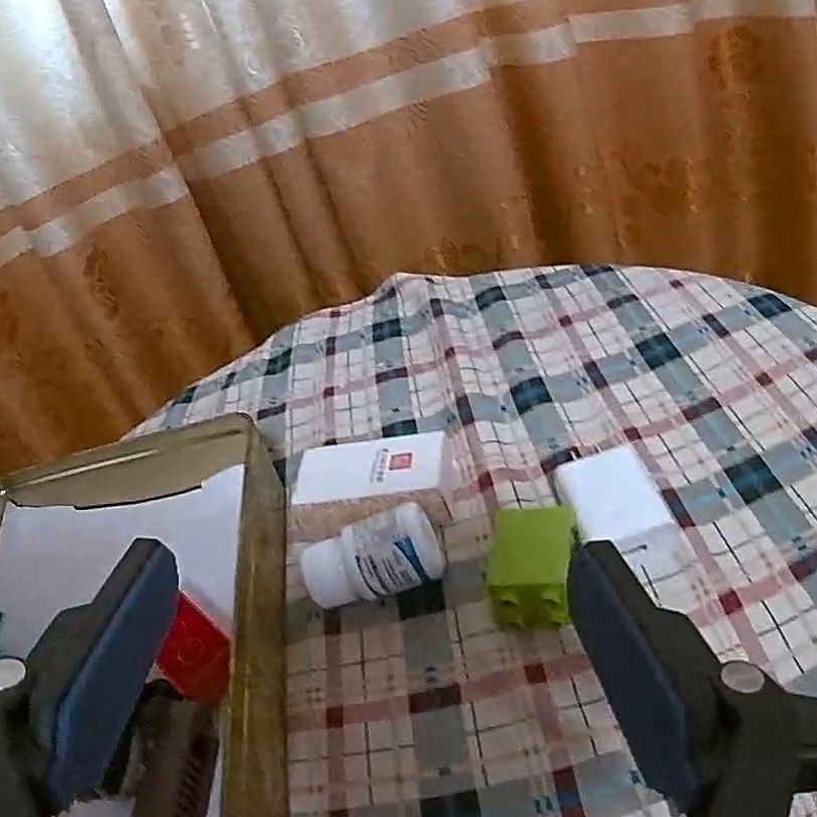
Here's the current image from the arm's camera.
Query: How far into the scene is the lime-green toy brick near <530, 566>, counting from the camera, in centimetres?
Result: 22.0 cm.
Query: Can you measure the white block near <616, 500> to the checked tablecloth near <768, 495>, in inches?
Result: 2.9 in.
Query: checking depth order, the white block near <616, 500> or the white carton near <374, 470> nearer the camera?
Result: The white block.
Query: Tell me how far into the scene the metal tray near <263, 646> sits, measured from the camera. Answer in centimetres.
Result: 22.7 cm.
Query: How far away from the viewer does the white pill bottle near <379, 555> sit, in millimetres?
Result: 248 mm.
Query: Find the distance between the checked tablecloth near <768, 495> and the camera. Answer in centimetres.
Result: 23.0 cm.
